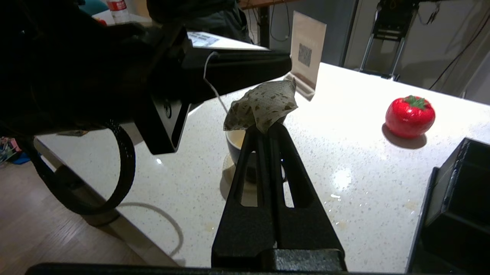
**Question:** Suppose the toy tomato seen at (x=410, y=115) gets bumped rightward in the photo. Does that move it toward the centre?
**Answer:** no

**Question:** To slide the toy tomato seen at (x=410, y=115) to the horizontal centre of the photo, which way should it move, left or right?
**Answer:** left

